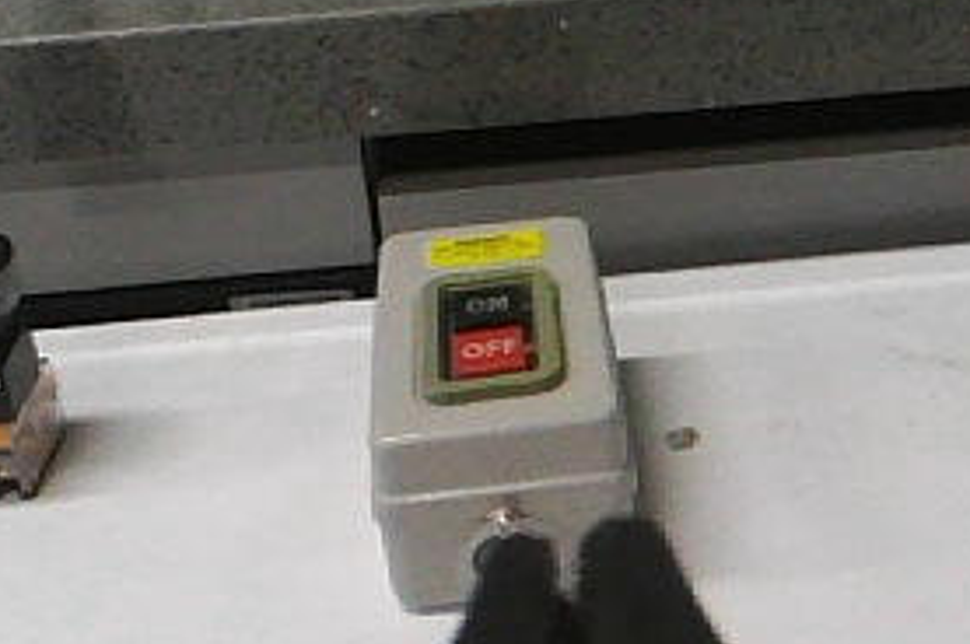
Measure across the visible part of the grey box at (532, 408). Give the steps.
Real size: about 5.7 cm
Opposite edges: (373, 428), (623, 398)
Size in the image = sqrt((623 - 373)^2 + (428 - 398)^2) = 252 px
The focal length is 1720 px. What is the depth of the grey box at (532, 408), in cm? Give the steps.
Depth = focal length * real size / size in the image = 1720 * 5.7 / 252 = 38.9 cm
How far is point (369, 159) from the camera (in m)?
0.526
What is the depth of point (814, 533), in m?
0.421
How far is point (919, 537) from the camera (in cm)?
41.6
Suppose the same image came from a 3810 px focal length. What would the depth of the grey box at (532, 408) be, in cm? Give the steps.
Depth = focal length * real size / size in the image = 3810 * 5.7 / 252 = 86.2 cm
